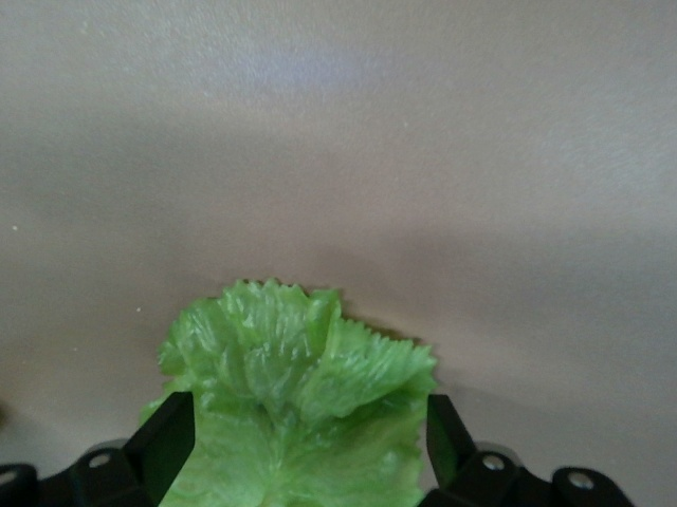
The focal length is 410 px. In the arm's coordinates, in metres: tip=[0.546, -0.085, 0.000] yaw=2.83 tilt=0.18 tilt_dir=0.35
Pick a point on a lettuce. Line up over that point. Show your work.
Lettuce: at (311, 400)
Spot straight below the gripper: (314, 404)
Error right in the picture ≈ 0.000 m
Error up in the picture ≈ 0.005 m
Picture right, in the arm's axes = (cos(yaw), sin(yaw)) = (cos(2.83), sin(2.83)) = (-0.952, 0.307)
Picture up, in the arm's axes = (-sin(yaw), cos(yaw)) = (-0.307, -0.952)
Move = error right · picture right + error up · picture up = 0.000 · (-0.952, 0.307) + 0.005 · (-0.307, -0.952) = (-0.002, -0.005) m
Target = tip + move = (0.546, -0.085) + (-0.002, -0.005) = (0.544, -0.090) m
Distance to move = √((-0.002)² + (-0.005)²) = 0.005 m
Lined up already (within 0.02 m)? 0.005 < 0.02, so yes
